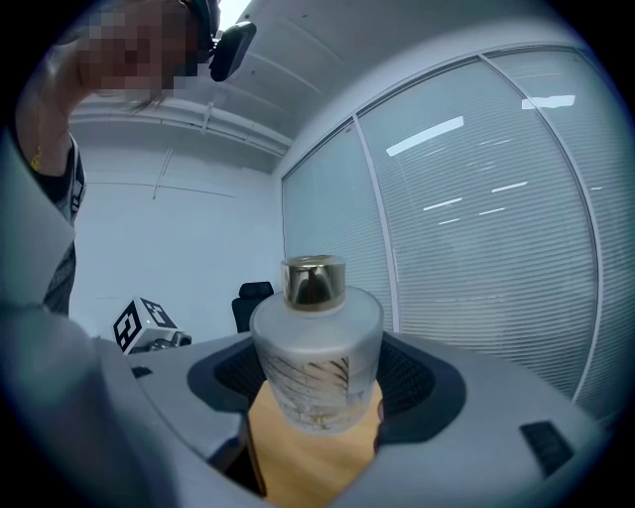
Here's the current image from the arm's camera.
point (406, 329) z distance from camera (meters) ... 0.71
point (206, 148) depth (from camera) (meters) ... 1.36
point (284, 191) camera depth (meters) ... 1.68
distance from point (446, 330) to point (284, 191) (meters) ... 1.90
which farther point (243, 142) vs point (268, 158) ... point (268, 158)
